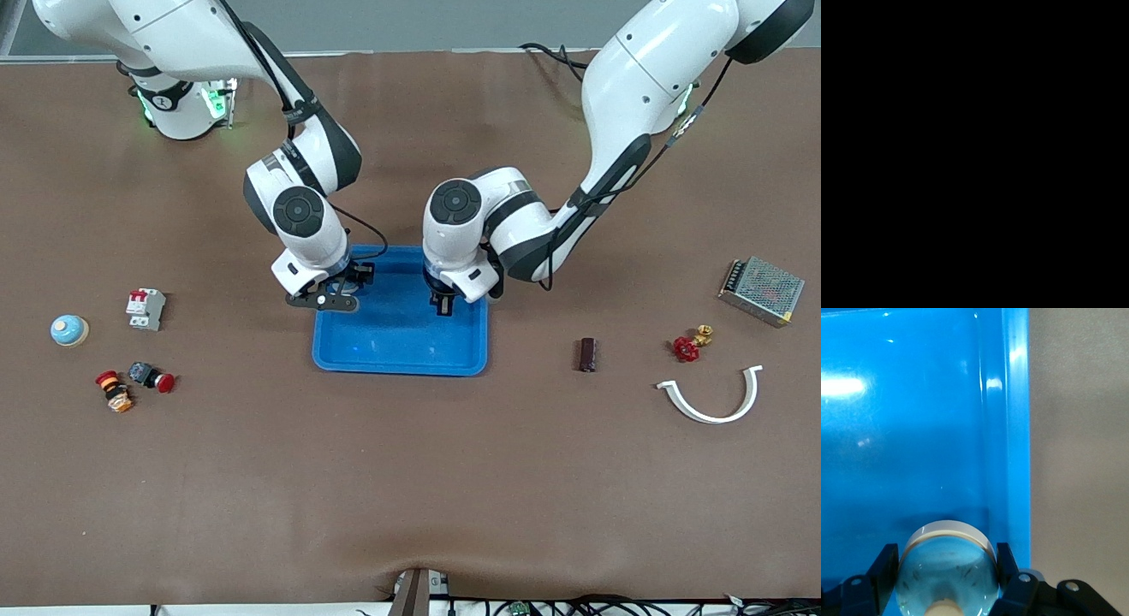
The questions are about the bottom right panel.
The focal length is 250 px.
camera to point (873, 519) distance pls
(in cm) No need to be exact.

18 cm

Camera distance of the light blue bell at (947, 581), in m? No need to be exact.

0.12 m

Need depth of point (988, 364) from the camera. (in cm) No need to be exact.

15 cm

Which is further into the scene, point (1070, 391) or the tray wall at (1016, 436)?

point (1070, 391)

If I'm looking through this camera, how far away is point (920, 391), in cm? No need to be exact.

16 cm

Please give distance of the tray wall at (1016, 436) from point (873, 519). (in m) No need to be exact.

0.12 m

